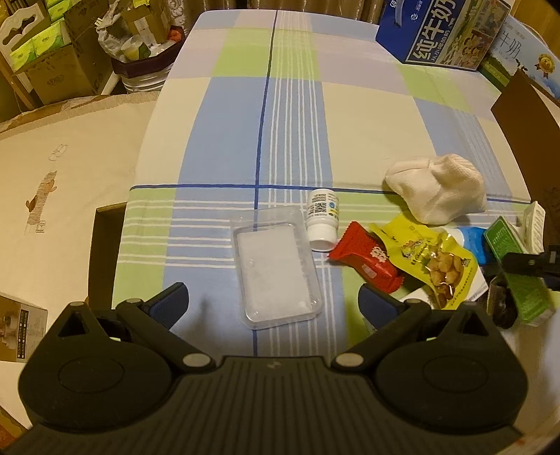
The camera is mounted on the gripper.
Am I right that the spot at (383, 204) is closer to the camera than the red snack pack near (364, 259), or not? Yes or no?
No
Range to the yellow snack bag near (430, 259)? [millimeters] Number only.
188
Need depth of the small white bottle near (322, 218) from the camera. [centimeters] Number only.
20.4
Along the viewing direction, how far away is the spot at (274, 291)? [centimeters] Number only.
20.1
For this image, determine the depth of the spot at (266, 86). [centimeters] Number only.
29.9
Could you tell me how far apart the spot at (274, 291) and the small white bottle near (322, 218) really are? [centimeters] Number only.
6.9
